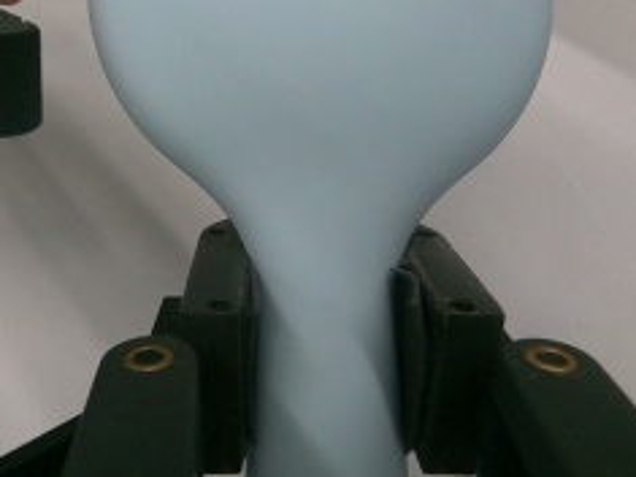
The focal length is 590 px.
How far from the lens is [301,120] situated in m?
0.074

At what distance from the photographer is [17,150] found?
0.219 meters

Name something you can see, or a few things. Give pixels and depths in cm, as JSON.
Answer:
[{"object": "brush", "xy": [320, 90], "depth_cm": 7.3}]

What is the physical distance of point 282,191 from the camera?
0.078 metres

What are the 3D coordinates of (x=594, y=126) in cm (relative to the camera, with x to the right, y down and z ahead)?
(9.7, -3.9, 21.6)

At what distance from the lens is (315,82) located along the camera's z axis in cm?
7.2

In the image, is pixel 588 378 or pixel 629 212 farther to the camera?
pixel 629 212

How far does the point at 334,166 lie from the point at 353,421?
0.033 meters

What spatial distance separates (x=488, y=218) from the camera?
0.645 ft

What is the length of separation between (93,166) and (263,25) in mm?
163

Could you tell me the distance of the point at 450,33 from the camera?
2.88 inches

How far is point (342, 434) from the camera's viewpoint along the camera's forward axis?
0.253 feet

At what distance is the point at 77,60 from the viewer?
0.245m

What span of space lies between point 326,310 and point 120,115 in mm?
179

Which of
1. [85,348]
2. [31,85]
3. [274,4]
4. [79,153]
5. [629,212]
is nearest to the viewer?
[274,4]

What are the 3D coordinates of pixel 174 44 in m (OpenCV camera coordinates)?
(-0.017, -0.023, 0.070)

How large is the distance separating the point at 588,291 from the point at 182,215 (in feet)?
0.430

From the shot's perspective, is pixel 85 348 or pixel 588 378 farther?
pixel 85 348
